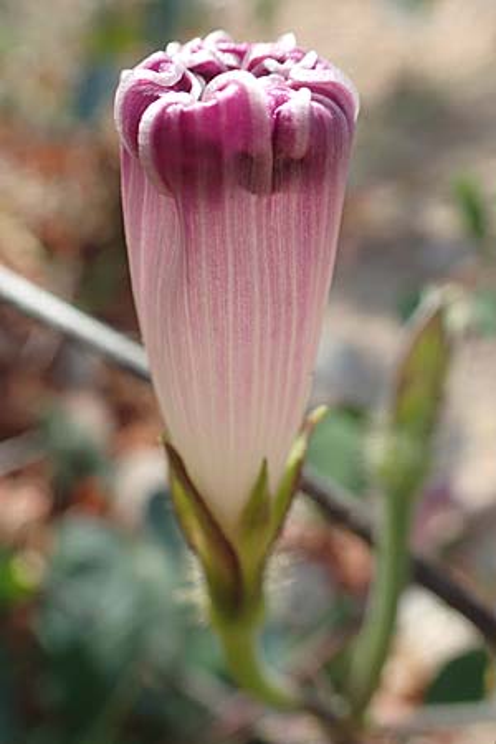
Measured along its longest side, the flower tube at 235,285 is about 4 cm.
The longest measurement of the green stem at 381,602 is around 2 cm.
